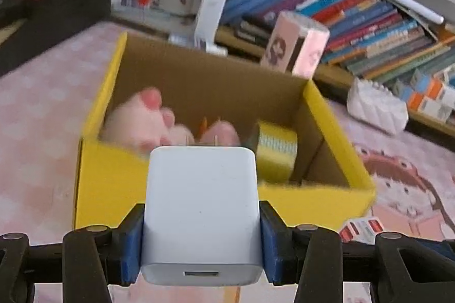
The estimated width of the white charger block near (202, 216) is 3.8 centimetres.
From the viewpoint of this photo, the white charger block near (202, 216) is 12.3 centimetres away.
